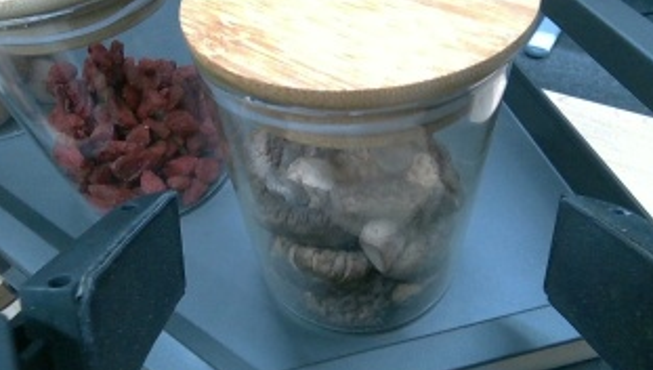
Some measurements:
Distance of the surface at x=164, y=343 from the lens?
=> Around 0.114 metres
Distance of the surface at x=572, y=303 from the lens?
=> Around 0.086 metres
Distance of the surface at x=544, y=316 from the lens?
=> Around 0.111 metres
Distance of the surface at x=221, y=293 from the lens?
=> Around 0.145 metres
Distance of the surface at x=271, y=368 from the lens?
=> Around 0.129 metres
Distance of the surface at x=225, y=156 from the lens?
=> Around 0.102 metres
